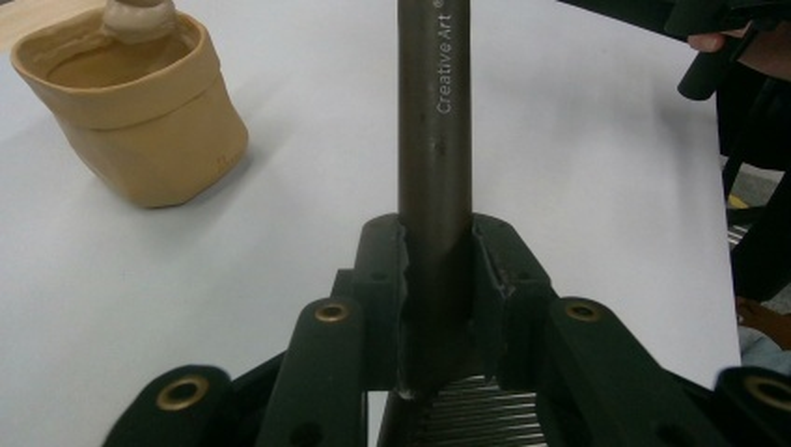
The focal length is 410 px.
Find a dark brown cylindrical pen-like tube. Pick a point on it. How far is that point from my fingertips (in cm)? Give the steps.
Where the fingertips would meet: pixel (430, 250), depth ≈ 11.4 cm
Dark brown cylindrical pen-like tube: pixel (435, 135), depth ≈ 8.1 cm
Ahead = object depth − fingertip depth = 8.1 − 11.4 = -3.3 cm
Right of the fingertips ≈ -0.2 cm
Down from the fingertips ≈ -2.5 cm
Total distance = √(ahead² + right² + down²) = √((-3.3)² + (-0.2)² + (-2.5)²) = 4.1 cm
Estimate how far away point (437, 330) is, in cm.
8.7
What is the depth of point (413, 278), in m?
0.089
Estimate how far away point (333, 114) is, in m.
0.289
